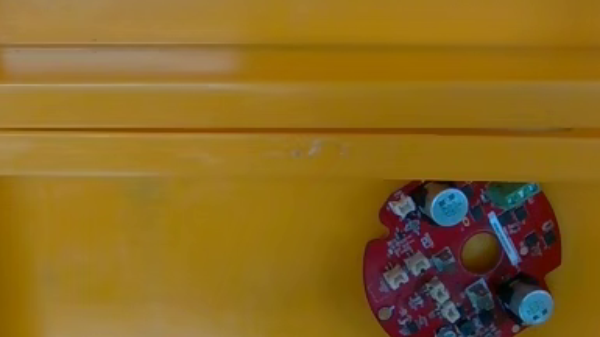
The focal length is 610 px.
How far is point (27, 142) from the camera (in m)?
0.193
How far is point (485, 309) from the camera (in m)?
0.273
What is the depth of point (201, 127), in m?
0.194
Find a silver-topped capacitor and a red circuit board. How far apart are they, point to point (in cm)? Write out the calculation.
Silver-topped capacitor: at (443, 203), depth ~ 24.2 cm
Red circuit board: at (533, 242), depth ~ 27.1 cm
Gap across the image ~ 5.2 cm
Depth gap = 27.1 - 24.2 = 2.9 cm
Straight-line distance = sqrt(gap across the image**2 + depth gap**2) = sqrt(5.2**2 + 2.9**2) = 6.0 cm
